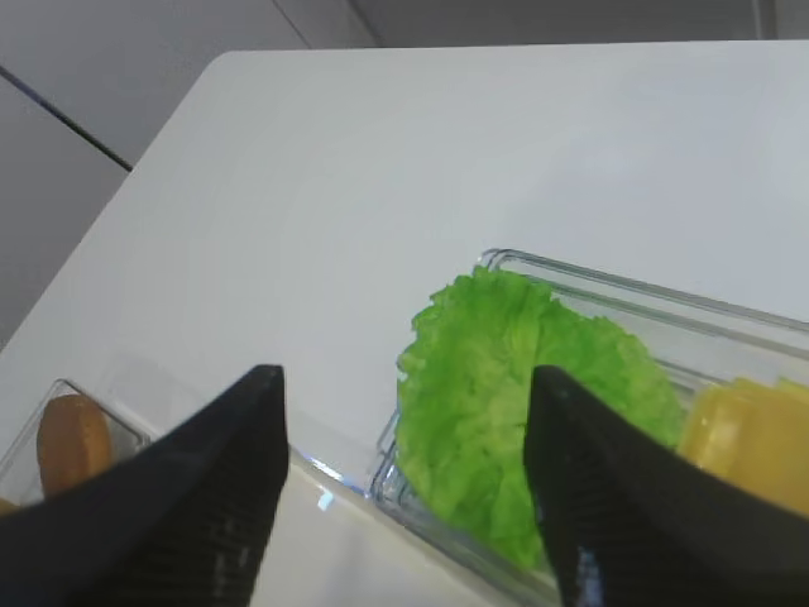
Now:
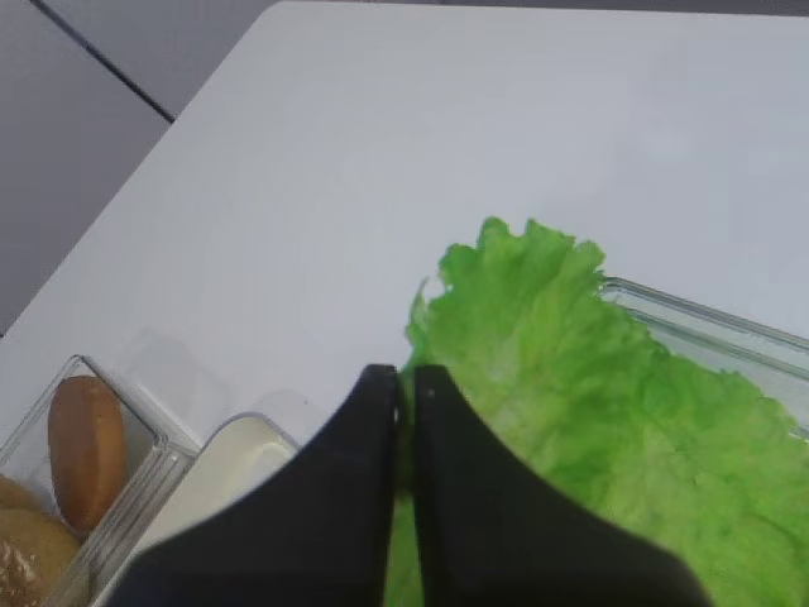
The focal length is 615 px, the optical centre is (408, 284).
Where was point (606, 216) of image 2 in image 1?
[511, 213]
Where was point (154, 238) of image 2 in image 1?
[123, 272]
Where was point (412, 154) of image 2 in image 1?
[351, 177]
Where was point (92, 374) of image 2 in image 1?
[77, 393]
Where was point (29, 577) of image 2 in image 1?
hidden
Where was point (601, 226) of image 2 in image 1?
[508, 221]
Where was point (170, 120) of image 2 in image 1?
[128, 169]
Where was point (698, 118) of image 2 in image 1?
[579, 127]
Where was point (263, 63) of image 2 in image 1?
[214, 109]
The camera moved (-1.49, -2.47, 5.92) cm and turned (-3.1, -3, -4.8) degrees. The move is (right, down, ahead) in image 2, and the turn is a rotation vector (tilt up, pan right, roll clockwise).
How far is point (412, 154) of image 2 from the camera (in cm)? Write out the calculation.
Same point in image 1: (351, 177)
Lens distortion: small
Without the rotation = (351, 177) rotated by (3.1, 3, 4.8) degrees = (393, 140)
Shift in x = 393 - 412 = -19 px
Pixels from centre = 393 - 408 = -15 px
Depth = (focal length * move right - pixels from centre * move ahead) / shift = (615 * (-1.49) - (-15) * 5.92) / (-19) = (-916.35 - (-88.8)) / (-19) = -827.55 / (-19) = 43.6 cm
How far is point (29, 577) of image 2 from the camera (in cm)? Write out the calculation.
Same point in image 1: hidden, so can't triangulate
Depth by eye ≈ 35.2 cm
